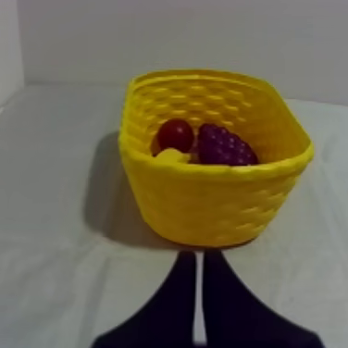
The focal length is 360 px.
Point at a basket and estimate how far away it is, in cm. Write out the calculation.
Position in the image: (205, 190)
Edges: (121, 158), (312, 158)
Span in pixels = 312 - 121 = 191 px
Real span: about 17.6 cm
Depth = focal length * real span / span in pixels = 360 * 17.6 / 191 = 33.2 cm
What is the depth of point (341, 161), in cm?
53.2
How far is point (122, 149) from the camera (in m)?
0.315
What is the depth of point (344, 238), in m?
0.398
